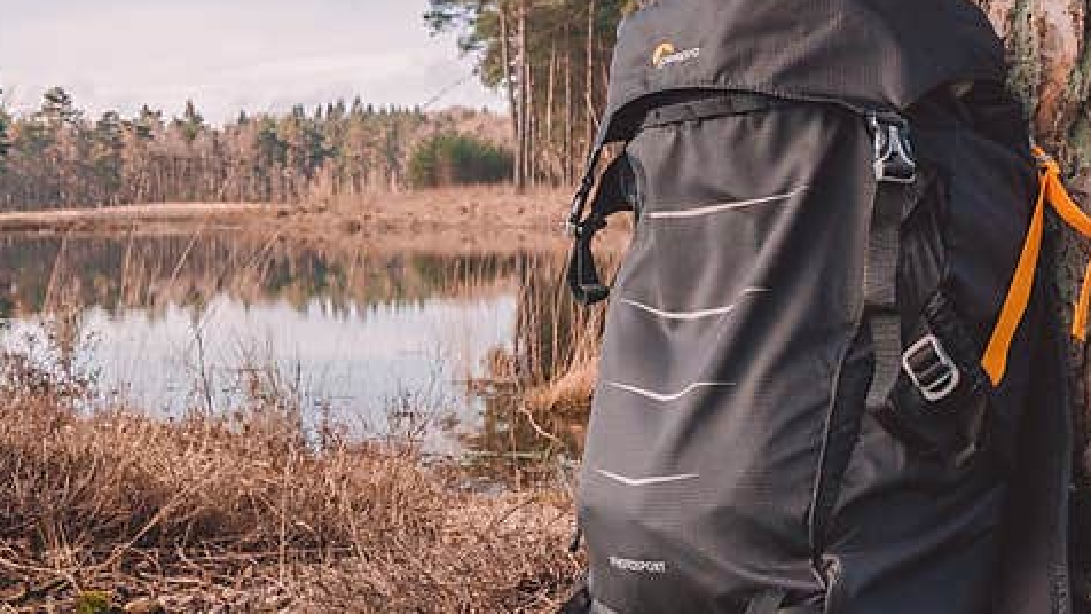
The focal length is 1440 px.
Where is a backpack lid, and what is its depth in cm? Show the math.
Position in the image: (807, 33)
Edges: (615, 51), (986, 19)
Span in the image = √((986 − 615)² + (51 − 19)²) = 372 px
Actual span ≈ 25.0 cm
Distance from the camera = focal length × actual span / span in the image = 1440 × 25.0 / 372 = 96.8 cm
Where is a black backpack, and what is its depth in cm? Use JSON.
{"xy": [876, 397], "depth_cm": 93.2}
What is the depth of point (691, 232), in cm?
101.8
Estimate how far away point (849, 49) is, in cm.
94.8
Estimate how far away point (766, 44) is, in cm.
97.1
